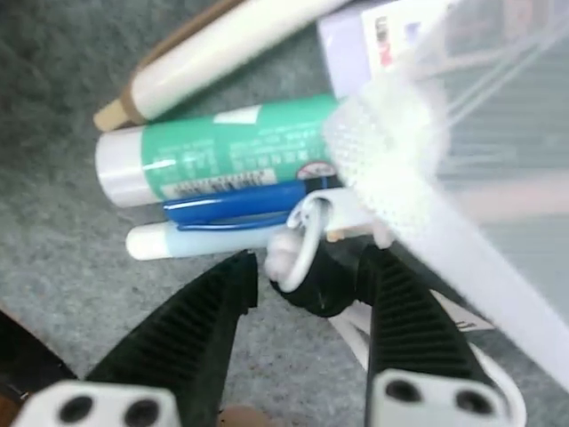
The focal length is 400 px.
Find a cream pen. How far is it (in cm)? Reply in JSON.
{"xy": [230, 52], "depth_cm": 8.8}
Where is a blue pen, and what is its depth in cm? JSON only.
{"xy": [230, 208], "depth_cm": 10.6}
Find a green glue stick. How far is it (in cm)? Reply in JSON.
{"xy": [223, 160], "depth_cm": 9.2}
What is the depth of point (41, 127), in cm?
10.8
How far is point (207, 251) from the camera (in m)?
0.118
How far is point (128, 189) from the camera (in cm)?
9.6
